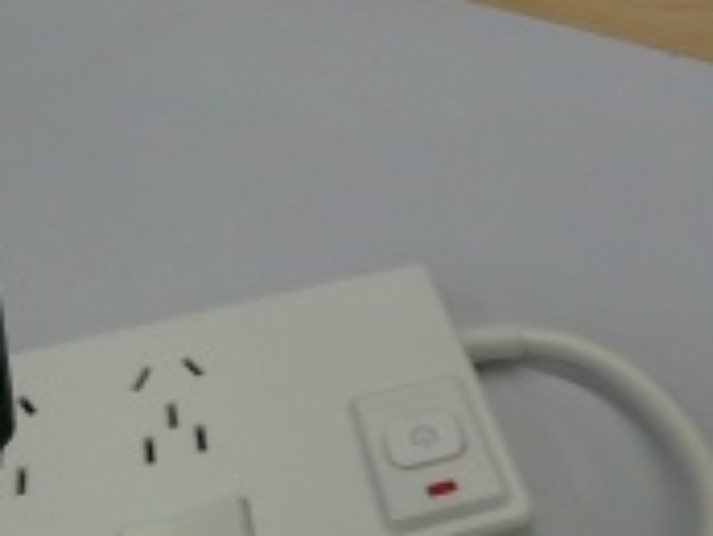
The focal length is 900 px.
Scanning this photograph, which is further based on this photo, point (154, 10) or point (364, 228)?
point (154, 10)

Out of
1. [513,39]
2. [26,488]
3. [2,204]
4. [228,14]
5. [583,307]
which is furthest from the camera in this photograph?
[228,14]

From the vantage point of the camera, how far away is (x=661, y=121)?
337 millimetres

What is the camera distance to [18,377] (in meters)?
0.238

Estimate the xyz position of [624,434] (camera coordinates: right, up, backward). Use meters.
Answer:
(0.070, -0.043, -0.239)

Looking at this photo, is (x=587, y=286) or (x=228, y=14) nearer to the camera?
(x=587, y=286)

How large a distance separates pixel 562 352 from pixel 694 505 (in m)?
0.050

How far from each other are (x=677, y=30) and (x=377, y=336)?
262 mm

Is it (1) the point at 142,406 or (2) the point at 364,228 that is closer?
(1) the point at 142,406

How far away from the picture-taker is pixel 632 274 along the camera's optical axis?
28.2 centimetres

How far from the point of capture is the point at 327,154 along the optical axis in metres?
0.339

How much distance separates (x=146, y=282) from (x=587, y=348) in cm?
14.2

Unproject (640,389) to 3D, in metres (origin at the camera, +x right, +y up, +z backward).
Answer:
(0.074, -0.031, -0.236)

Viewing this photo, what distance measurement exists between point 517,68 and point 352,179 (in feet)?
0.318

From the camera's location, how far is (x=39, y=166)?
13.70 inches

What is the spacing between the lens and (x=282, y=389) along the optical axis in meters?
0.228

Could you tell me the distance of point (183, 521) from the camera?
0.667ft

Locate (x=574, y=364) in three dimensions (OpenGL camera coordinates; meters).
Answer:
(0.060, -0.026, -0.251)

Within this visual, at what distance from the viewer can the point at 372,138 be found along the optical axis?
343 mm

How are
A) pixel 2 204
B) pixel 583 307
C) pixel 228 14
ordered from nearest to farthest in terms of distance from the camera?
pixel 583 307 < pixel 2 204 < pixel 228 14

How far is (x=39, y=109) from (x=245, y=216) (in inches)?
4.91

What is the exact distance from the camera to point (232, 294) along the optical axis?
289mm

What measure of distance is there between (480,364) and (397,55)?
0.570 ft
